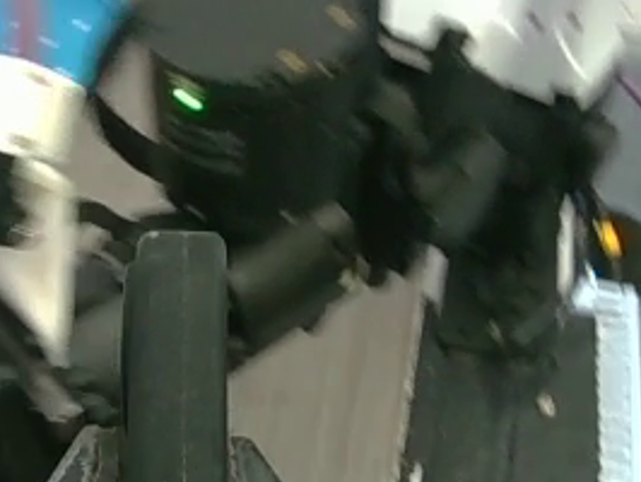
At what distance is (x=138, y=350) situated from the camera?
4.40 inches

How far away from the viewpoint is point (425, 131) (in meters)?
0.32

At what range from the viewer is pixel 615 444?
539mm

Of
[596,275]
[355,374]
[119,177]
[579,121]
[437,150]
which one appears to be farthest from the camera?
[119,177]

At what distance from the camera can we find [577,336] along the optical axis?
0.59 meters

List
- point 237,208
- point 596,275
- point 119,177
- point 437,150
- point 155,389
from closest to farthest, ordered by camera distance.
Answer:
point 155,389 < point 237,208 < point 437,150 < point 596,275 < point 119,177

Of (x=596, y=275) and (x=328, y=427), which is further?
(x=596, y=275)

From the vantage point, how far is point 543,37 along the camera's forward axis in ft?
1.59

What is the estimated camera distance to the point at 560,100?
0.51m

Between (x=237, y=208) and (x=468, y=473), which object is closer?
(x=237, y=208)

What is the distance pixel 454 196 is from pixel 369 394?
25.5cm

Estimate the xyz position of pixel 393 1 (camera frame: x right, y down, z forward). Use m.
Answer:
(0.023, -0.078, 0.327)

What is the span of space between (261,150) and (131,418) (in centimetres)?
14.3

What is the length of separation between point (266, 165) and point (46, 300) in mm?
68

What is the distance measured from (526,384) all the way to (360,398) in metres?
0.10

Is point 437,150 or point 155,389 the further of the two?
point 437,150

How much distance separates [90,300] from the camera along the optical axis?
0.854ft

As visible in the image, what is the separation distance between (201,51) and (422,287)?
39.8cm

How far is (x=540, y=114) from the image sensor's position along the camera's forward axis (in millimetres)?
516

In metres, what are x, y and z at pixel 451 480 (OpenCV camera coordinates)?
(0.070, 0.130, 0.517)

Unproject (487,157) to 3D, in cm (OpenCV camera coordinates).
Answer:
(5.6, -2.7, 33.6)

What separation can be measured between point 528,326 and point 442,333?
0.05 metres

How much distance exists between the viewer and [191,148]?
0.25m
